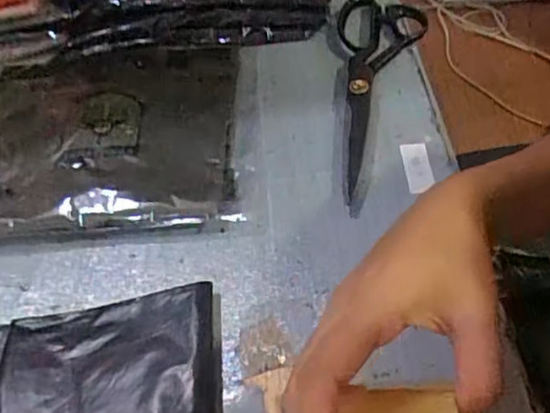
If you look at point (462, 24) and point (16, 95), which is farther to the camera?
point (462, 24)

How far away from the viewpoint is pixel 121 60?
23.02 inches

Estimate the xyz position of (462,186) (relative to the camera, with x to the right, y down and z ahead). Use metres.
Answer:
(0.096, -0.010, 0.308)

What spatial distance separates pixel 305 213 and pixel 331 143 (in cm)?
7.4

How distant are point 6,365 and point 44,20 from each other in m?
0.323

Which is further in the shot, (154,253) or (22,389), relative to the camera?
(154,253)

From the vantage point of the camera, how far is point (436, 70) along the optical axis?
4.868 ft

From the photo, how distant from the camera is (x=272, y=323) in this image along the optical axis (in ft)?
1.355

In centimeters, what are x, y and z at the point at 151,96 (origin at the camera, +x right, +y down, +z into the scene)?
(-10.2, -9.4, 54.1)

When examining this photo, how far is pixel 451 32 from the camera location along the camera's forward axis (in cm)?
152.8

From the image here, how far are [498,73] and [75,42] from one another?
1.153 meters

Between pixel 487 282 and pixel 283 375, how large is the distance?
6.67 inches

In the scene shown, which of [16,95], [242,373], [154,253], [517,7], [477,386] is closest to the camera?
[477,386]

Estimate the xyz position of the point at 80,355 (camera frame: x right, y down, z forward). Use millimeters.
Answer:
(-117, 91, 410)

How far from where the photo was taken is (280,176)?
0.486m

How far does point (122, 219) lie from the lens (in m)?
0.468

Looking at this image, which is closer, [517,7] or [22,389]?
[22,389]

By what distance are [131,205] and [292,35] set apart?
0.769 feet

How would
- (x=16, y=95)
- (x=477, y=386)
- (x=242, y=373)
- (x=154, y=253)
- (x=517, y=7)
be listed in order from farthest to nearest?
(x=517, y=7) > (x=16, y=95) > (x=154, y=253) > (x=242, y=373) > (x=477, y=386)

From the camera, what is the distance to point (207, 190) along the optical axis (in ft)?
1.560

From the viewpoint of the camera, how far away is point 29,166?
50.9 centimetres

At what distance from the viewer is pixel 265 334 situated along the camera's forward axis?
16.10 inches

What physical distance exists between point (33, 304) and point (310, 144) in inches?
8.98
